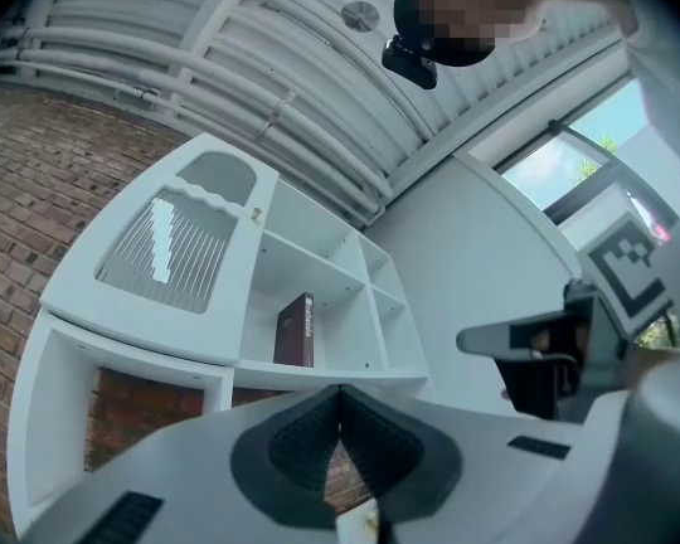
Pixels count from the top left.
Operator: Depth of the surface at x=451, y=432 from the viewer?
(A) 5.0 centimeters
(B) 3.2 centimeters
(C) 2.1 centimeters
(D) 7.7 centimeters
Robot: (A) 5.0 centimeters
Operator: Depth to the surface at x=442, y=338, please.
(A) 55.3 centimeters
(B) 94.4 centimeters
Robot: (B) 94.4 centimeters
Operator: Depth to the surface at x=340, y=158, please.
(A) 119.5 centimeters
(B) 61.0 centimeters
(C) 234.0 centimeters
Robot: (A) 119.5 centimeters
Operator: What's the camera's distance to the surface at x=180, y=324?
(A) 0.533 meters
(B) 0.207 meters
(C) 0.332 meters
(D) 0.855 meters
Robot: (B) 0.207 meters
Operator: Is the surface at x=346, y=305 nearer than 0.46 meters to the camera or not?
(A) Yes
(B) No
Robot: (B) No
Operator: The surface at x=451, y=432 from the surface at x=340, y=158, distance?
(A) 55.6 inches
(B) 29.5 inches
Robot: (A) 55.6 inches
